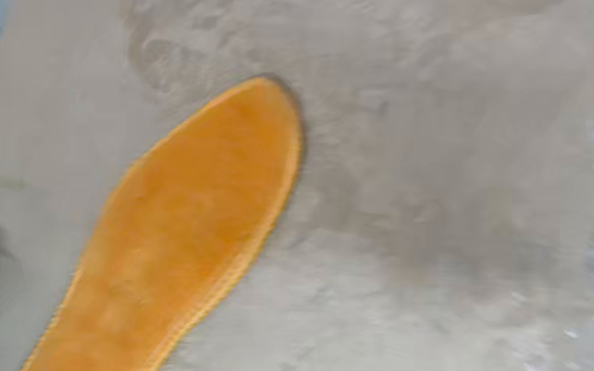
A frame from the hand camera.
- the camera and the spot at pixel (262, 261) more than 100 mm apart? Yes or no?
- yes
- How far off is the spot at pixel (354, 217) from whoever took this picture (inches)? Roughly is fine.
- Close to 10 in.
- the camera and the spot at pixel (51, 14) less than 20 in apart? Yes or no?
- yes
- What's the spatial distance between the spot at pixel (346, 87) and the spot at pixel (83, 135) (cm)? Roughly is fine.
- I'd say 14 cm.
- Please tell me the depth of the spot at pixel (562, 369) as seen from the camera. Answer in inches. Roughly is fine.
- 8 in or so.
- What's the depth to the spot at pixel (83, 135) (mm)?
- 306 mm from the camera.
